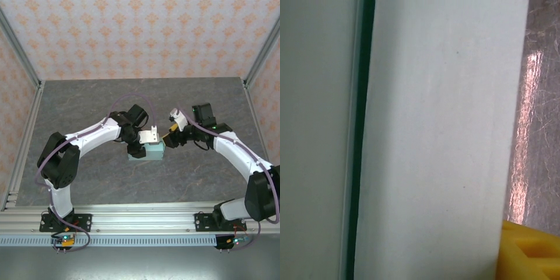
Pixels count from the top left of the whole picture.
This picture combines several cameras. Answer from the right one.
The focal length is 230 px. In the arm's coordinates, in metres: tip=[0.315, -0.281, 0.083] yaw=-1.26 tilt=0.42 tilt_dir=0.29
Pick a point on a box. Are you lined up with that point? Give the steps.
Box: pixel (433, 145)
Spot straight below the gripper: (416, 225)
Error right in the image ~ 0.006 m
Error up in the image ~ 0.034 m
Image right, in the arm's axes = (cos(yaw), sin(yaw)) = (cos(-1.26), sin(-1.26)) = (0.306, -0.952)
Image up, in the arm's axes = (-sin(yaw), cos(yaw)) = (0.952, 0.306)
Move = error right * image right + error up * image up = 0.006 * (0.306, -0.952) + 0.034 * (0.952, 0.306) = (0.034, 0.005) m
Target = tip + move = (0.315, -0.281) + (0.034, 0.005) = (0.349, -0.276) m
Distance to move = sqrt(0.034**2 + 0.005**2) = 0.034 m
Lined up (within 0.02 m)? 0.034 >= 0.02, so no
